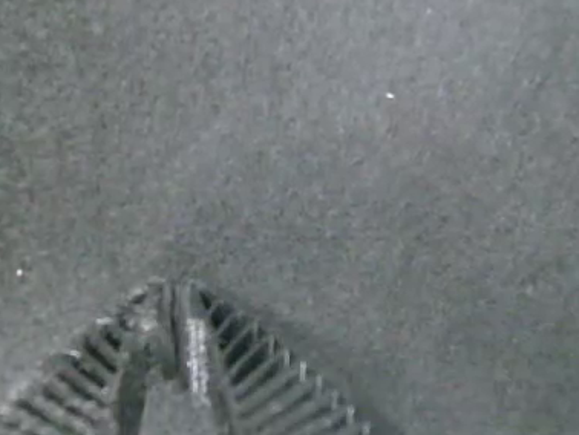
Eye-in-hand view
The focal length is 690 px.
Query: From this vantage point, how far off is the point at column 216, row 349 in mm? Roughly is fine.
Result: 106 millimetres.
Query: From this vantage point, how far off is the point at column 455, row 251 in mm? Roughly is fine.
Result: 129 millimetres.
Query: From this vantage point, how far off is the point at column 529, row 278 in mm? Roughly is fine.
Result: 131 millimetres.
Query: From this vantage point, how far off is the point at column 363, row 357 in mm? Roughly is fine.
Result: 131 millimetres.
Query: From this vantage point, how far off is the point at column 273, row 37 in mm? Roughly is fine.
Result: 116 millimetres.
